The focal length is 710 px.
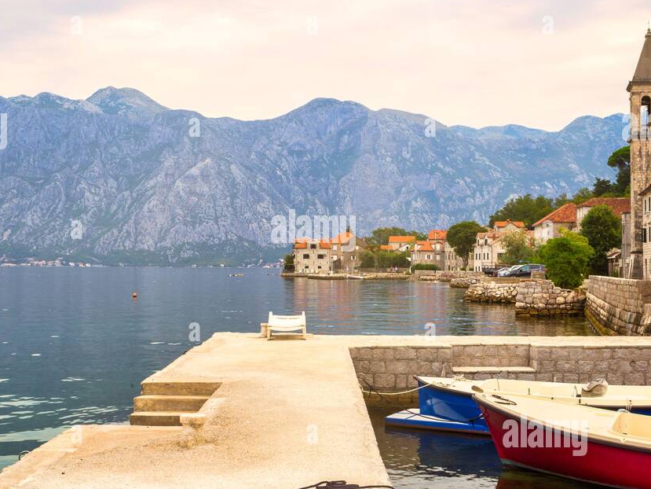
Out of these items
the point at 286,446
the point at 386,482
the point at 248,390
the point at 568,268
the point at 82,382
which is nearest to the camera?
the point at 386,482

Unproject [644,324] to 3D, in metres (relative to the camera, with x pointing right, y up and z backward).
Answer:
(17.35, -4.36, -39.00)

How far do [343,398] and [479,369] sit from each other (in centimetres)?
921

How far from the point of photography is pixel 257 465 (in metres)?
9.80

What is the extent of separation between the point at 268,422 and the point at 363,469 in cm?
310

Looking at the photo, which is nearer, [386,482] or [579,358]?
[386,482]

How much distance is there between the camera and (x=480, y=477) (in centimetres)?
1571

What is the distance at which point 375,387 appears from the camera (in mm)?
22536

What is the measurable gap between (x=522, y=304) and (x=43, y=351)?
4793 centimetres

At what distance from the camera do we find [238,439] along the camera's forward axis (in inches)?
441

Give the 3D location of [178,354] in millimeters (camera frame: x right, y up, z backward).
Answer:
(-8554, -6433, -41139)

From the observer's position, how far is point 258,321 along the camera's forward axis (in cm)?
6888

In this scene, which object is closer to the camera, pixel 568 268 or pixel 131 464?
pixel 131 464

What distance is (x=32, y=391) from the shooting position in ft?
96.6

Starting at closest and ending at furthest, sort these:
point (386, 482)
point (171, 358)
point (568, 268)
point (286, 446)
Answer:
1. point (386, 482)
2. point (286, 446)
3. point (171, 358)
4. point (568, 268)

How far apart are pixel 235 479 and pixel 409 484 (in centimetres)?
700

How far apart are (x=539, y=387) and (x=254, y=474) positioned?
10.7 metres

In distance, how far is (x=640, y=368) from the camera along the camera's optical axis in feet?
74.8

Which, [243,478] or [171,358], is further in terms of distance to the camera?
[171,358]

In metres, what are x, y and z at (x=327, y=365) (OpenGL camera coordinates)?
(0.06, -3.22, -18.92)

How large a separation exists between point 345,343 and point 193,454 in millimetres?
13254

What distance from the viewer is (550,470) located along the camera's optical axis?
15.2 metres

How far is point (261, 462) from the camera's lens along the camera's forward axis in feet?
32.4
